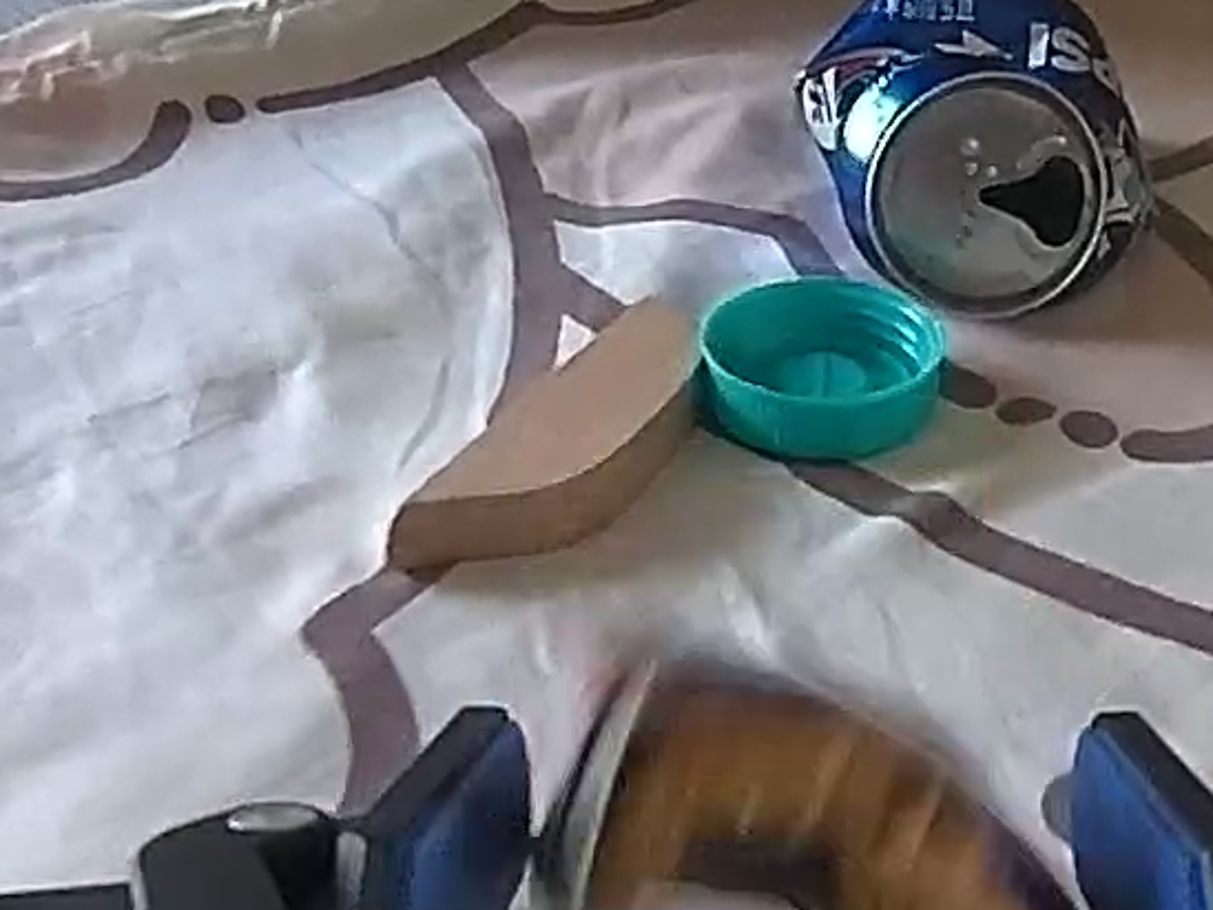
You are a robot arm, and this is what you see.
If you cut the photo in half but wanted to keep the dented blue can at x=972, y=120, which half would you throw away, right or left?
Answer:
Left
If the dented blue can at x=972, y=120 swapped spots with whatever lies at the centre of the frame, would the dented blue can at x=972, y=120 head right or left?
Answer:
Left
